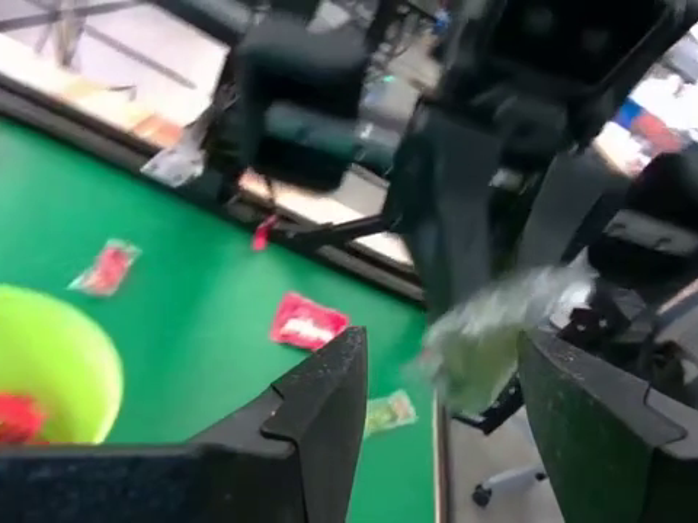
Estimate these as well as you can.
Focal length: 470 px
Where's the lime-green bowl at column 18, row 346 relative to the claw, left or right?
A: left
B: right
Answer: A
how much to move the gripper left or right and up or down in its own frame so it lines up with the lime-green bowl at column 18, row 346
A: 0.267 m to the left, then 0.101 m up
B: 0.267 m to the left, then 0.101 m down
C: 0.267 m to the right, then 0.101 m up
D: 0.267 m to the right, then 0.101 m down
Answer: B
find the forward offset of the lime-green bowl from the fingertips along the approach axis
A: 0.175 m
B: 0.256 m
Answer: A
